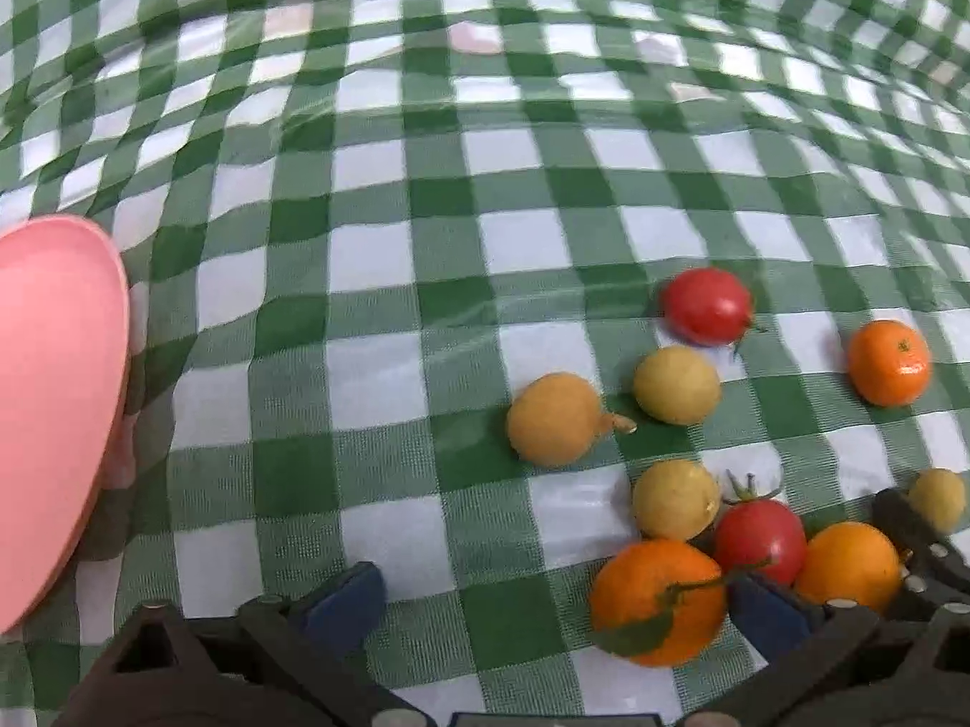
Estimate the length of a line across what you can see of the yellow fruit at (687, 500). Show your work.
Real span ≈ 2.6 cm
Edges: (632, 500), (719, 500)
Span in the image = 719 - 632 = 87 px
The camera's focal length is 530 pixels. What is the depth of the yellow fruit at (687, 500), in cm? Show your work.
Distance = focal length · real span / span in the image = 530 · 2.6 / 87 = 15.8 cm
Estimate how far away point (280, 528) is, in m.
0.142
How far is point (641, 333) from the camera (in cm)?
18.6
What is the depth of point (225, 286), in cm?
16.7
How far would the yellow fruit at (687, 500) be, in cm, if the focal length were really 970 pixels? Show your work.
Distance = focal length · real span / span in the image = 970 · 2.6 / 87 = 29.0 cm
